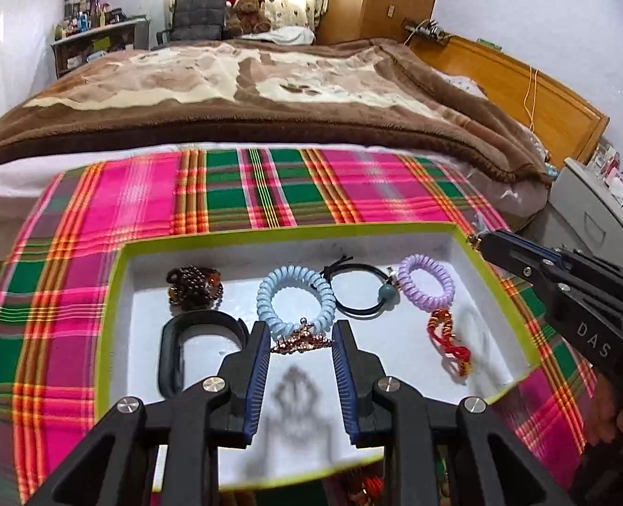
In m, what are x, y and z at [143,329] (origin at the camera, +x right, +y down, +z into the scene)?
(-0.108, 0.050, 0.160)

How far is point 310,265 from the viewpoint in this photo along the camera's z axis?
0.22 metres

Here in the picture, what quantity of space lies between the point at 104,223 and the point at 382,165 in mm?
326

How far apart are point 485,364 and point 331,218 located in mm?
186

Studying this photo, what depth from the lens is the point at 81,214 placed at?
21.4cm

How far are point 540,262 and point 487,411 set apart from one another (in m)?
0.11

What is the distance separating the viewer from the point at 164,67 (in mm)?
771

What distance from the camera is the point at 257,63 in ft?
3.11

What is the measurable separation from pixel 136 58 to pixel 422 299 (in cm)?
155.1

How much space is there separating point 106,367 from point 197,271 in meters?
0.09

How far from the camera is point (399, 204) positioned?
0.31 meters

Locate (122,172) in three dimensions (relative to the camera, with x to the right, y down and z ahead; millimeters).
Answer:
(-209, -90, 262)

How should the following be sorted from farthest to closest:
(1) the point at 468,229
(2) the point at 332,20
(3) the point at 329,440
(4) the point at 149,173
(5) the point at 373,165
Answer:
(2) the point at 332,20 → (5) the point at 373,165 → (1) the point at 468,229 → (4) the point at 149,173 → (3) the point at 329,440

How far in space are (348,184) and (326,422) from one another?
24.3 cm

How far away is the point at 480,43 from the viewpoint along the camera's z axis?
1.11 metres

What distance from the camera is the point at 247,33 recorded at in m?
1.75

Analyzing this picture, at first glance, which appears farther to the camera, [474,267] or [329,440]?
[474,267]

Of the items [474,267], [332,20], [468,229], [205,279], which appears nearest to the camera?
[205,279]

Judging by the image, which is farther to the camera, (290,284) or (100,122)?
(100,122)

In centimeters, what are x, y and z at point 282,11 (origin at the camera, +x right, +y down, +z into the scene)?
(-21.5, -202.0, 178.8)

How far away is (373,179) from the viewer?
0.33 m

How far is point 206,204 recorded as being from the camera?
0.825ft

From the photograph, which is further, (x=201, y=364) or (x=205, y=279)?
(x=205, y=279)
